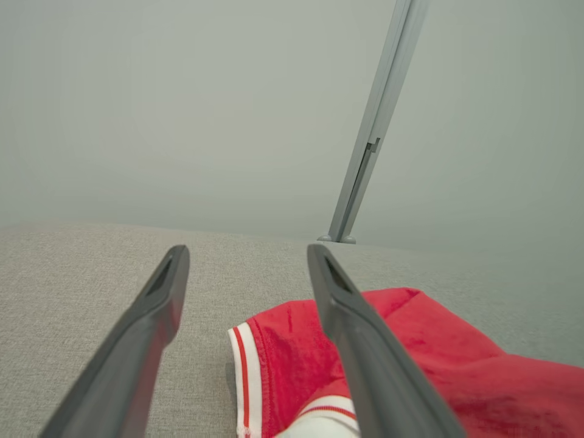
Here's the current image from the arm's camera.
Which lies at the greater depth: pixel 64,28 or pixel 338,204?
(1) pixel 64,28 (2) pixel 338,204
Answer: 2
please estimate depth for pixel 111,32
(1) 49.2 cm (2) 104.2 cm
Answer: 1
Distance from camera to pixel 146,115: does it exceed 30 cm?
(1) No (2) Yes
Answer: 2
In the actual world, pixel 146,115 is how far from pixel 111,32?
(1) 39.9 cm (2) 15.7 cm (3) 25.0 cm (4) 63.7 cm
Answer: 2
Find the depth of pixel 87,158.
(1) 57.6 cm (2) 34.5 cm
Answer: 1
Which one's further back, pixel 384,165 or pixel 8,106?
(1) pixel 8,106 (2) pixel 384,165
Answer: 2
